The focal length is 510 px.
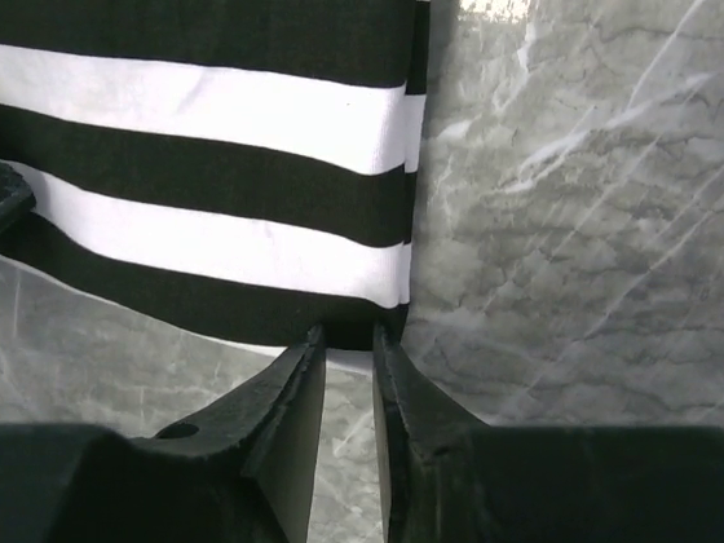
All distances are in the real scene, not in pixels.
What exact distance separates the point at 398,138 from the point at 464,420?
0.225ft

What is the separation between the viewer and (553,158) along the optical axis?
118 millimetres

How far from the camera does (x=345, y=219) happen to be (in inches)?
5.19

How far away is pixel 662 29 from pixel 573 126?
0.079ft

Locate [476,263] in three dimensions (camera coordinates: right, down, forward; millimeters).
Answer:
(30, -2, 134)

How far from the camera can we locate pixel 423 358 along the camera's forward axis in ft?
0.494

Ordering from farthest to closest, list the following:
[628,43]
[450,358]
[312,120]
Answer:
[450,358] > [312,120] > [628,43]

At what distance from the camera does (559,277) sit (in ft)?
0.415

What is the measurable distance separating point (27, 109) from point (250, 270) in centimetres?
9.1

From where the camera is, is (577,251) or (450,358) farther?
(450,358)

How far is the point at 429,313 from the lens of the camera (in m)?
0.144

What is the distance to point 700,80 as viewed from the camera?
0.334 feet

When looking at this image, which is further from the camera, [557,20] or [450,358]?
[450,358]

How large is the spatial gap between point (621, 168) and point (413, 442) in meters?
0.081

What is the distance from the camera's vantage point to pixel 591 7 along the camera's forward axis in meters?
0.105

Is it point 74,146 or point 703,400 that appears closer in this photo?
point 703,400

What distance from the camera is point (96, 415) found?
0.230m

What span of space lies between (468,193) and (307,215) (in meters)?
0.043

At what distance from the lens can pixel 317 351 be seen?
13.6 centimetres

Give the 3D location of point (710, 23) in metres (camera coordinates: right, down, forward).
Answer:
(0.068, -0.048, 0.098)

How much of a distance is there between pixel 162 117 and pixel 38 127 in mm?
52

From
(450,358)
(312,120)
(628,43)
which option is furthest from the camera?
(450,358)

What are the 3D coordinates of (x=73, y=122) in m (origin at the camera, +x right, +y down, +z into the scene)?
(-0.088, -0.045, 0.154)
